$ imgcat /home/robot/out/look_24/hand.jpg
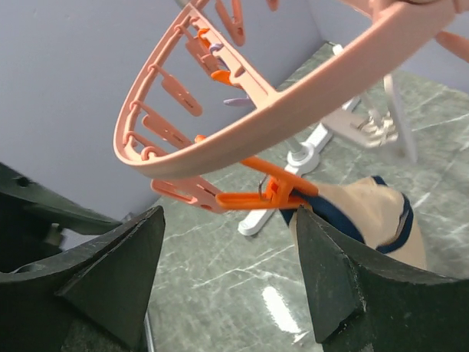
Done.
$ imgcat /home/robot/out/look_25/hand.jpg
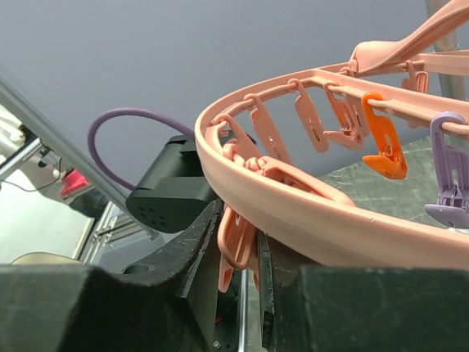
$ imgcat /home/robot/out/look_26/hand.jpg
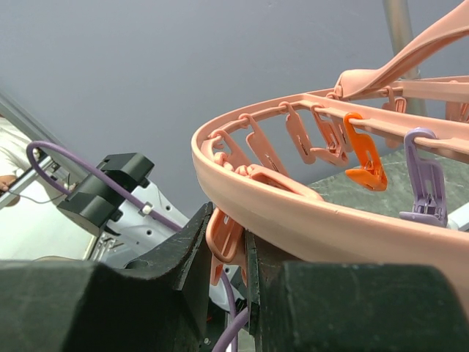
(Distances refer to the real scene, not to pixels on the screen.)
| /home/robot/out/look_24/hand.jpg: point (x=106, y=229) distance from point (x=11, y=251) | 7.7 cm |
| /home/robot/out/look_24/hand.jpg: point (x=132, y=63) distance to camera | 64.9 cm |
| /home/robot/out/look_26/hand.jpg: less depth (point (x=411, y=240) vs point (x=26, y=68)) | point (x=411, y=240) |
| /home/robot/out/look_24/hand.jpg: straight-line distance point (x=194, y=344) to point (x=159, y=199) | 40.1 cm |
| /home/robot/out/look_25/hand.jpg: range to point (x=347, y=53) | 58.9 cm |
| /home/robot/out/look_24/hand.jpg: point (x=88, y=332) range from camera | 7.7 cm |
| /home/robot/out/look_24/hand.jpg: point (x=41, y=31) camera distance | 56.3 cm |
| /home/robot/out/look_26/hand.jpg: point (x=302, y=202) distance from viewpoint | 8.4 cm |
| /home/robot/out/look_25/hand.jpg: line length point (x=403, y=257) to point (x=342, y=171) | 68.2 cm |
